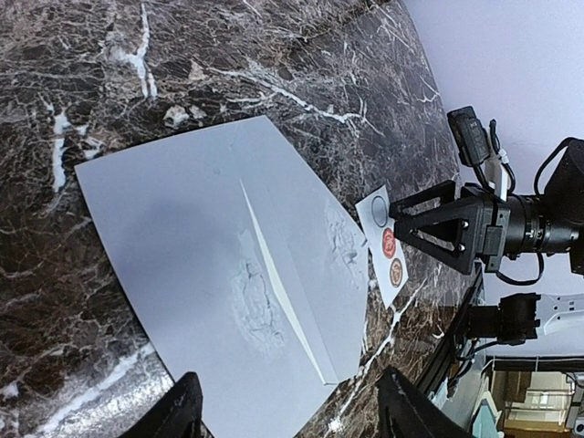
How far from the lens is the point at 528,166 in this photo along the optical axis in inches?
21.03

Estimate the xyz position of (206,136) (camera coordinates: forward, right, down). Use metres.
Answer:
(0.176, -0.046, -0.049)

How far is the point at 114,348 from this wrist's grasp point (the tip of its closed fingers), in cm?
9.2

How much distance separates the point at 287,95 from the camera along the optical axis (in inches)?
9.25

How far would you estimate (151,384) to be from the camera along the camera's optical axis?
0.136 meters

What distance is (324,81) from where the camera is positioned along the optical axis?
274 mm

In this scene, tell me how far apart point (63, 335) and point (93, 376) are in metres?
0.025

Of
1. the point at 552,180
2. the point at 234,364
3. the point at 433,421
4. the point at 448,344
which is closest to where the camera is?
the point at 433,421

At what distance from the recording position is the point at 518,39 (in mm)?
477

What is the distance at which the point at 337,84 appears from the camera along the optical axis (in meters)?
0.289

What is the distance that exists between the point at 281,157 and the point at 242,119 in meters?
0.039

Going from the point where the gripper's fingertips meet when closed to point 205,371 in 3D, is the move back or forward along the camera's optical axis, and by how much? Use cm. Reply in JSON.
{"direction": "forward", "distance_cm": 6.5}

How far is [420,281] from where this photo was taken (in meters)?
0.371

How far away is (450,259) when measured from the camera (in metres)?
0.245

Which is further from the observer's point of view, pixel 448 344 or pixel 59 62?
pixel 448 344

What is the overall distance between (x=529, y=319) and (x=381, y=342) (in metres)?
0.329

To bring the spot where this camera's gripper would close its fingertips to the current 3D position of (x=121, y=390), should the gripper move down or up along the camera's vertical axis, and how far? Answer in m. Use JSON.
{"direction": "down", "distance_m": 0.030}

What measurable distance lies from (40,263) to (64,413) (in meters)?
0.072

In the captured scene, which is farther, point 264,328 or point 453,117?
point 453,117

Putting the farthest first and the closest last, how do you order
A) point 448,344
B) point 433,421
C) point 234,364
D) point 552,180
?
point 448,344 → point 552,180 → point 234,364 → point 433,421

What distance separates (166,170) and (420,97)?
0.473 m

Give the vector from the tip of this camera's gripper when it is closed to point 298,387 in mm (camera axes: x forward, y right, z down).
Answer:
(112, 8, 67)

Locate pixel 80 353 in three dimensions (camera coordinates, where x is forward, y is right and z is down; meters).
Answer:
(0.115, -0.095, 0.062)

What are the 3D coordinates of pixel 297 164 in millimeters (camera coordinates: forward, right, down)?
(230, 9, -41)

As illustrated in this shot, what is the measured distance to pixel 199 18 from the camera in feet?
0.598

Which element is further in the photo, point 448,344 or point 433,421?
point 448,344

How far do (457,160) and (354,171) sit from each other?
0.467 meters
